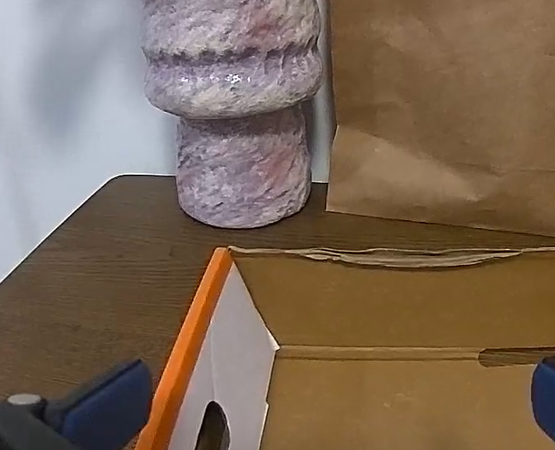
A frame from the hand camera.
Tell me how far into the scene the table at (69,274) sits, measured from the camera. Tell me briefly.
I'd say 41.9 centimetres.
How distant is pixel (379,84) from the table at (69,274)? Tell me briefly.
That's roughly 27.0 centimetres.
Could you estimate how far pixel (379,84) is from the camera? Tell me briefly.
That's 43.4 centimetres.
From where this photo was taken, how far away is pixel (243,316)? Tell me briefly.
That's 29.0 centimetres.
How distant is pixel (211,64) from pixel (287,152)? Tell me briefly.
About 9.7 centimetres apart.
